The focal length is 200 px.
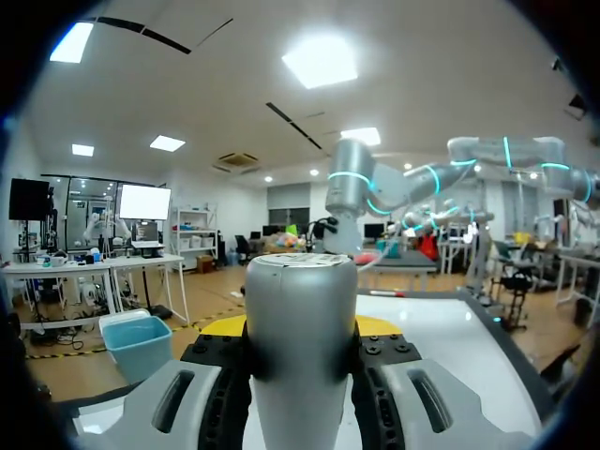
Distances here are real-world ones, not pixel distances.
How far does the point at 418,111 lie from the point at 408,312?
107.44 inches

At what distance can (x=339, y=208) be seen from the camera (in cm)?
41.7

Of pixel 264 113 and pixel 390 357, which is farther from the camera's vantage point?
pixel 264 113

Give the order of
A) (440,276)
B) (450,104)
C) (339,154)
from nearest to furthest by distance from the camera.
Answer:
1. (339,154)
2. (450,104)
3. (440,276)

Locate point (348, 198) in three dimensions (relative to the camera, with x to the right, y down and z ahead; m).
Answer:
(0.092, -0.071, 0.408)

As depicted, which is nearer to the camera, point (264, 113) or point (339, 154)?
point (339, 154)

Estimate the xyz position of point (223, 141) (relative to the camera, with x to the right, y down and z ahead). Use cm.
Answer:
(-146.5, -164.8, 311.1)

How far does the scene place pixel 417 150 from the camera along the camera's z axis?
10.657 ft

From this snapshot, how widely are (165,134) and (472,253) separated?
4.684 m

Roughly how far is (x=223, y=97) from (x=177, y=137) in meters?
1.448

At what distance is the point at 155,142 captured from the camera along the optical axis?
2.548 meters

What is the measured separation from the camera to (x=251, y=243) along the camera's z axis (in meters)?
5.677

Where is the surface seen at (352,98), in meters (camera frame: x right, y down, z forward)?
(0.605, -1.673, 2.032)

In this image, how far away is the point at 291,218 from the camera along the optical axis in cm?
568.5

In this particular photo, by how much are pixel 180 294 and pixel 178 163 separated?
3082mm

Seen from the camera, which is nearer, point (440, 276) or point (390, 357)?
point (390, 357)

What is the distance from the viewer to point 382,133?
2.860m

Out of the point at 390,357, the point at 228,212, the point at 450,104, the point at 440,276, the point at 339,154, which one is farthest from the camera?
the point at 228,212

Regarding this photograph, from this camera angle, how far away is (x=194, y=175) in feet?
14.532

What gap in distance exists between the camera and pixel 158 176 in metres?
4.257

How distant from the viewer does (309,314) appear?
0.067 meters

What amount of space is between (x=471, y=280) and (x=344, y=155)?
86.92 inches

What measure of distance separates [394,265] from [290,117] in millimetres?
2402
